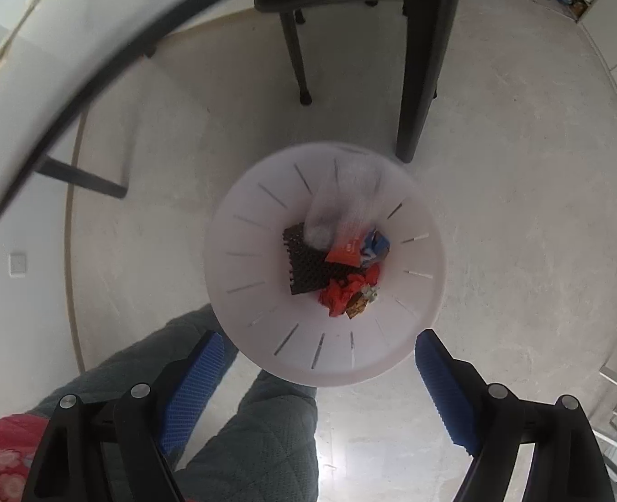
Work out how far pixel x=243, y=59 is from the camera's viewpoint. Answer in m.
0.853 m
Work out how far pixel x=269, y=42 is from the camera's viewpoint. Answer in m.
0.840 m
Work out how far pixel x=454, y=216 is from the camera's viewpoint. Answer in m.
0.735 m
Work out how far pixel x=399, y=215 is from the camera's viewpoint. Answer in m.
0.333 m
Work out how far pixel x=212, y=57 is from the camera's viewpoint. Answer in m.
0.877 m
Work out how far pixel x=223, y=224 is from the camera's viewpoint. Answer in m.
0.295 m
